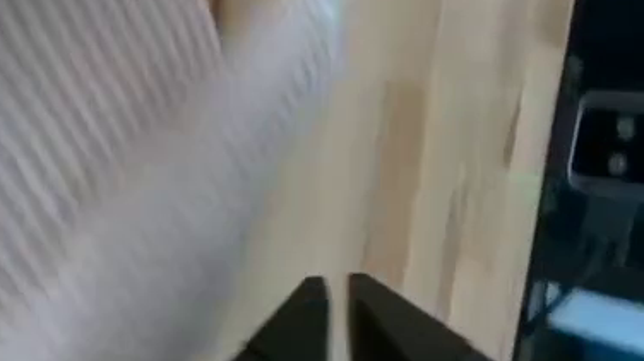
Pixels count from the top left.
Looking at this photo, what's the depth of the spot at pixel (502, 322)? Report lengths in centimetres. 30.1
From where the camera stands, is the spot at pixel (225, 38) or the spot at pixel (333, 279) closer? spot at pixel (225, 38)
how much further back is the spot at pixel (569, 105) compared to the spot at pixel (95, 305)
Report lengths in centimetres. 19.8
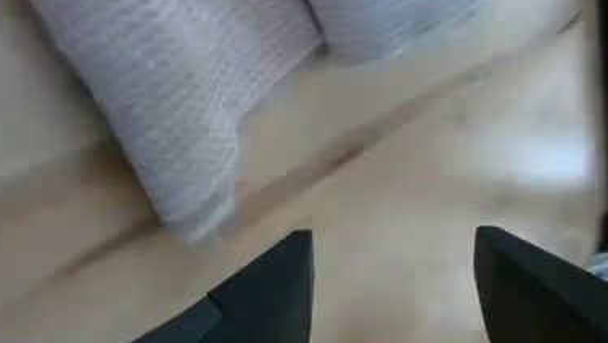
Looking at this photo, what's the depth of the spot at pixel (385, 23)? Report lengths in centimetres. 16.6
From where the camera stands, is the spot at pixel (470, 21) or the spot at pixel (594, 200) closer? spot at pixel (470, 21)
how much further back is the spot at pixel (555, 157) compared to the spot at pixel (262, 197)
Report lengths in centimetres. 21.2
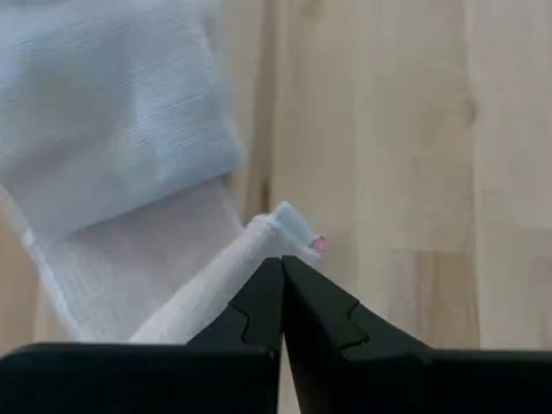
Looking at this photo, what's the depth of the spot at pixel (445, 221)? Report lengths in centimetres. 16.9
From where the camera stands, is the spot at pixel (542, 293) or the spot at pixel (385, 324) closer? spot at pixel (385, 324)
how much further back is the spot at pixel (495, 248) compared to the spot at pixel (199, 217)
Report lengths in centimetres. 3.1
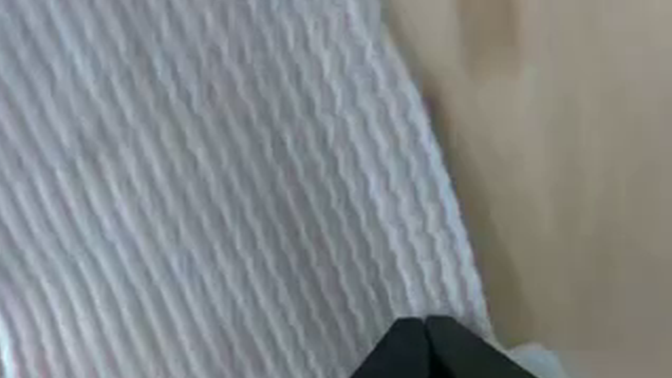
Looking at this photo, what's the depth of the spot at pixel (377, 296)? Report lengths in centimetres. 11.1
